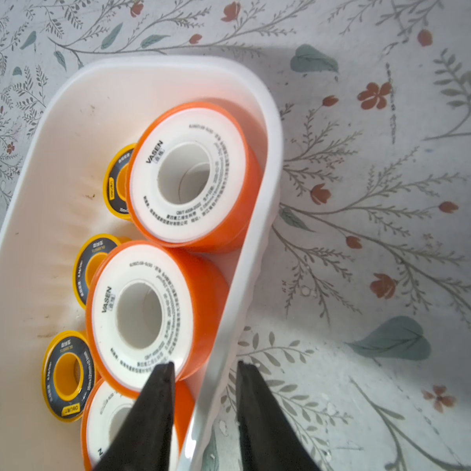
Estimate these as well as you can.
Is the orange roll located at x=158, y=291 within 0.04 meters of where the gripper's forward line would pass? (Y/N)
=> Y
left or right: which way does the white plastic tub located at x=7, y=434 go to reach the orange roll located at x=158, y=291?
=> right
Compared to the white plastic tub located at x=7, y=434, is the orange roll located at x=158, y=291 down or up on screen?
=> up
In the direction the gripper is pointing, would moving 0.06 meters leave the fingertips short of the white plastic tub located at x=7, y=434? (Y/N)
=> N
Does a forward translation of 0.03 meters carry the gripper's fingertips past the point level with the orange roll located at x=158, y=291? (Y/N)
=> N
